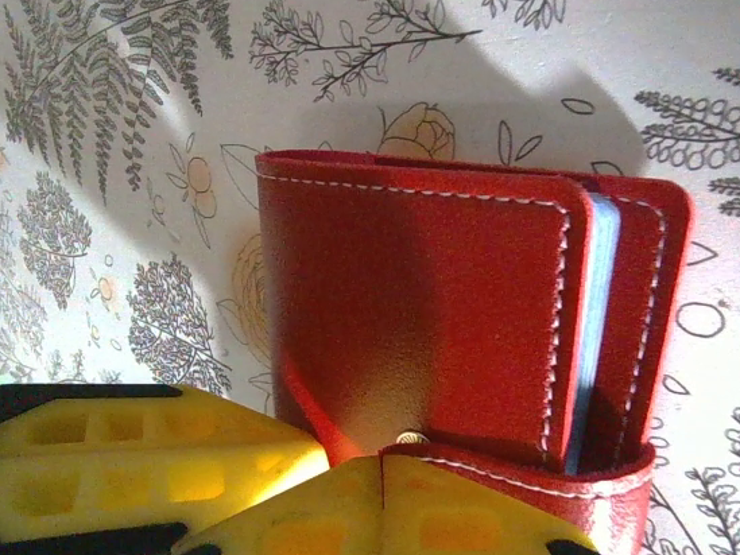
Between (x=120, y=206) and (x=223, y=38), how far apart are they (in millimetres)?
78

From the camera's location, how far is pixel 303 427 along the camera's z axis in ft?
0.374

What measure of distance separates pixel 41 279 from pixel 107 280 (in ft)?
0.215

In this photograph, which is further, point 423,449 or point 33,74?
point 33,74

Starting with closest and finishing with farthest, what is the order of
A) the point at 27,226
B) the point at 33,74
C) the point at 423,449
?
the point at 423,449, the point at 33,74, the point at 27,226

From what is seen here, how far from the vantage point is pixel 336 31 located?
0.109 meters

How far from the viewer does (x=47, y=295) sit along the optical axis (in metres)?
0.239

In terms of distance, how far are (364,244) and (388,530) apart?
4.5 cm

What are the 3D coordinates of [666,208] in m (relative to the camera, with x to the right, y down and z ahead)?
(0.042, -0.010, 0.073)

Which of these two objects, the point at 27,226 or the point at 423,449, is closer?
the point at 423,449

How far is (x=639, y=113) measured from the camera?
0.256 ft

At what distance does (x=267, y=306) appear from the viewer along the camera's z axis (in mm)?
117

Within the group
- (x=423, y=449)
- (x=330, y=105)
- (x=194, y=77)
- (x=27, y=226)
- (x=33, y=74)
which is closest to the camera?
(x=423, y=449)

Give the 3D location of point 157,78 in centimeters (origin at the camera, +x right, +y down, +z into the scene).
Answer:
(-6.1, -5.7, 15.1)

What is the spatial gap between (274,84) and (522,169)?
65 mm

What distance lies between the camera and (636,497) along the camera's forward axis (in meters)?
0.081

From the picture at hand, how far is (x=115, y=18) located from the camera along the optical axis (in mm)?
158

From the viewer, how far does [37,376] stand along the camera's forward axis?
0.894 feet

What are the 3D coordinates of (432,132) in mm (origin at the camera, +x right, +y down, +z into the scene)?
(12, -28, 101)

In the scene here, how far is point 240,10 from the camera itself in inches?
4.91

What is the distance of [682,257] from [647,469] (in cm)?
3.4

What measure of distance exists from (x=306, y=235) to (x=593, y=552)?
0.067 metres
